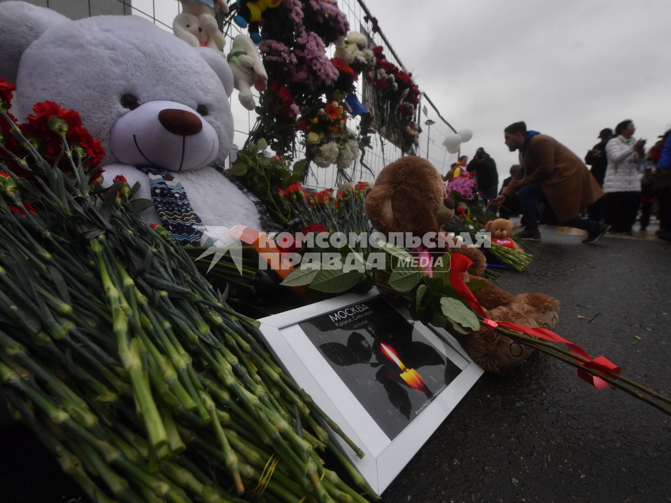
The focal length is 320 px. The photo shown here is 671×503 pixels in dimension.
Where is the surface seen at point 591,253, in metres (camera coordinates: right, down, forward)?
(2.11, 0.02, 2.61)

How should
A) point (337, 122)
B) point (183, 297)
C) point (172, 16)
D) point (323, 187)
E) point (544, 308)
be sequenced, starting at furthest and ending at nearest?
point (323, 187)
point (337, 122)
point (172, 16)
point (544, 308)
point (183, 297)

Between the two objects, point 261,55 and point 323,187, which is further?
point 323,187

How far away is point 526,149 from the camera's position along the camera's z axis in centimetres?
329

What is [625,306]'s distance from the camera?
4.64ft

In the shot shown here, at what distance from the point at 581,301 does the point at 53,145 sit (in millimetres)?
1950

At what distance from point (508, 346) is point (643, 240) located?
3954 millimetres

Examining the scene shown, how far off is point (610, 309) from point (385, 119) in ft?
8.70

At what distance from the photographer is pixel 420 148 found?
4.69 metres

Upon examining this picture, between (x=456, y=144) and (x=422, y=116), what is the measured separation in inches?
98.7

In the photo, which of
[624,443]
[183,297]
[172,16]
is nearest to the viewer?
[183,297]

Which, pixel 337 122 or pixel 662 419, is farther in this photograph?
pixel 337 122

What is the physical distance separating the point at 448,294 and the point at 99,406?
2.18ft

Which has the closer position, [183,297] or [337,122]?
[183,297]

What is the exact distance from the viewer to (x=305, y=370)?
55cm

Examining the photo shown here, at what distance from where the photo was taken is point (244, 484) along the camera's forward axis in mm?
393

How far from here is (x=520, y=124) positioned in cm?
333

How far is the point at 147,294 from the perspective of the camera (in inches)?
19.0

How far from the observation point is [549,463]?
1.87ft

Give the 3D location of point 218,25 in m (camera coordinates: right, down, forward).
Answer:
(-0.59, -1.15, 1.63)

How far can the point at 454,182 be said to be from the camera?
8.41ft

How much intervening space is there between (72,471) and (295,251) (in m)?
0.66

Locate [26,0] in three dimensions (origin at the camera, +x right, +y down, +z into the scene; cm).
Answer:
(-142, -115, 149)
